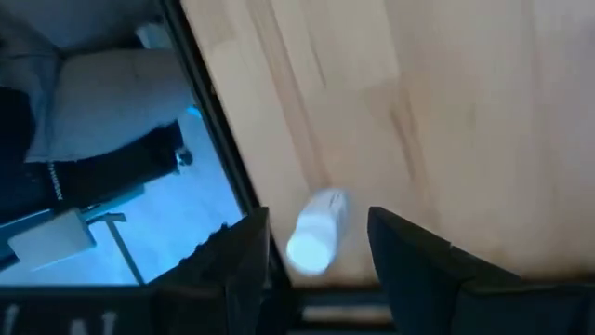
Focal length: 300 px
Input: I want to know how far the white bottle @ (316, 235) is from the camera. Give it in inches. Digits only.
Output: 10.0
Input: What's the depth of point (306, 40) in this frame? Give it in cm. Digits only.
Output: 28.6
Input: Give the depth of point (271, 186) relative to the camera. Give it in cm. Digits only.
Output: 36.2
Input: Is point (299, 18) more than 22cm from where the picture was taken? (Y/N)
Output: Y
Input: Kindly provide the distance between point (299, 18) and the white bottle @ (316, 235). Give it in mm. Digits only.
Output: 197
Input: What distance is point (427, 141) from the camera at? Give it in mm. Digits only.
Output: 277
